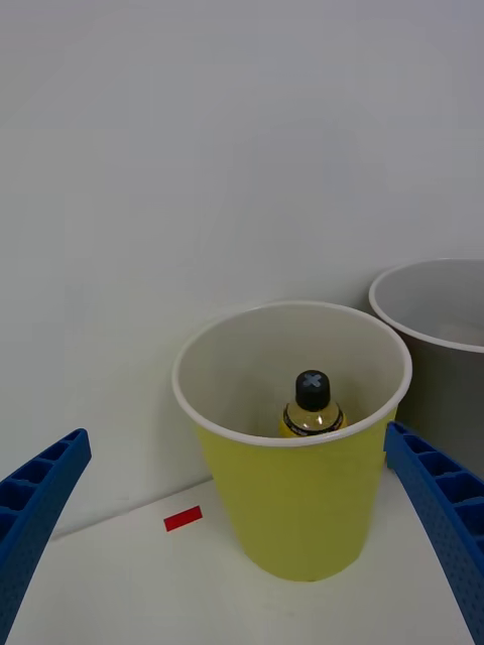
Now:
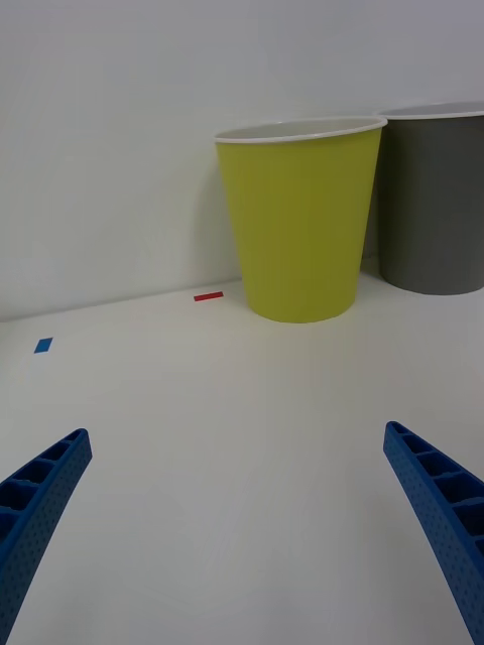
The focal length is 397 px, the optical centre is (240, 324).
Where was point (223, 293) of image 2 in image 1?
[201, 511]
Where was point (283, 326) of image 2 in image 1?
[291, 592]
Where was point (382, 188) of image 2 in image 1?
hidden
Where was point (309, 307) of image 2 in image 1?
[322, 569]
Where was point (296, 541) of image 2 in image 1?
out of view
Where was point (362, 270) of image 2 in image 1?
hidden
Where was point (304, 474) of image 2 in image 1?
out of view
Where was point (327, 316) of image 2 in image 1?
[344, 568]
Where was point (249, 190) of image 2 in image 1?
[238, 475]
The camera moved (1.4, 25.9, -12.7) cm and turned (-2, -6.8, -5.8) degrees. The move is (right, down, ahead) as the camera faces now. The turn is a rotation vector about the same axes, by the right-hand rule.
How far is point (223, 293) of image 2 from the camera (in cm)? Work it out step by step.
Match in image 1: (201, 511)
Lens distortion: small
With the camera's turn undone = (201, 511) rotated by (2, 6.8, 5.8) degrees = (231, 491)
Parallax in y = 491 − 293 = 198 px
Pixels from centre = 491 − 324 = 167 px
Depth = (focal length × move down − pixels from centre × move ahead) / parallax = (397 × 25.9 − 167 × (-12.7)) / 198 = (10282.3 − (-2120.9)) / 198 = 12403.2 / 198 = 62.6 cm
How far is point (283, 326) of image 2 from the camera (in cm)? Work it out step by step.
Match in image 1: (291, 592)
Lens distortion: small
With the camera's turn undone = (291, 592) rotated by (2, 6.8, 5.8) degrees = (311, 583)
Parallax in y = 583 − 326 = 257 px
Pixels from centre = 583 − 324 = 259 px
Depth = (focal length × move down − pixels from centre × move ahead) / parallax = (397 × 25.9 − 259 × (-12.7)) / 257 = (10282.3 − (-3289.3)) / 257 = 13571.6 / 257 = 52.8 cm
